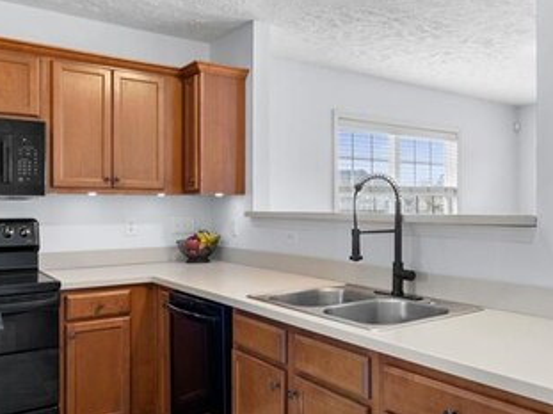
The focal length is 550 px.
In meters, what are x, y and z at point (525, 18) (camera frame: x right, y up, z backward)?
(1.63, 1.23, -3.38)

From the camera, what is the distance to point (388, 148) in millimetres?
5321

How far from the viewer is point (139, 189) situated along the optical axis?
11.7 feet

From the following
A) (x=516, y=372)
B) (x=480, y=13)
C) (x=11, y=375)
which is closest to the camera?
(x=516, y=372)

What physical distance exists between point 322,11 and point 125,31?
1369mm

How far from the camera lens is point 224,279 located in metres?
2.92

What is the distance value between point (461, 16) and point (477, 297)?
212cm

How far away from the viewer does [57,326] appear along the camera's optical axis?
2.89 metres

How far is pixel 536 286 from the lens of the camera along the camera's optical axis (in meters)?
1.83

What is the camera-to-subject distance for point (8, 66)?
3151 millimetres

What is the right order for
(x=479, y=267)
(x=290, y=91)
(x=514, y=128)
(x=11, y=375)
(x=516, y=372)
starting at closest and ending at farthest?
(x=516, y=372) < (x=479, y=267) < (x=11, y=375) < (x=290, y=91) < (x=514, y=128)

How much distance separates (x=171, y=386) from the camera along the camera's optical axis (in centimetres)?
300

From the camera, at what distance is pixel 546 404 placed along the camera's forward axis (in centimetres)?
117

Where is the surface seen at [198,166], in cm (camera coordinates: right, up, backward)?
(-48, 26, -356)

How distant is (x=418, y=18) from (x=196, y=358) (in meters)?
2.48

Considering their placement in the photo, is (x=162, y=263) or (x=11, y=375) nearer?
(x=11, y=375)

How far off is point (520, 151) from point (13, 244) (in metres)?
5.66

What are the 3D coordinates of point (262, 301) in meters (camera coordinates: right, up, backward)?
(-0.05, -0.38, -2.26)

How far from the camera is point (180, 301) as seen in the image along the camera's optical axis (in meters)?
2.83

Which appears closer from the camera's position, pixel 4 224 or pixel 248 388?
pixel 248 388

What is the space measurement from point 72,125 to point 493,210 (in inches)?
196

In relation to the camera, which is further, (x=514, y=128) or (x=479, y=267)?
(x=514, y=128)

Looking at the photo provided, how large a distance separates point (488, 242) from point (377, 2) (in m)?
1.84
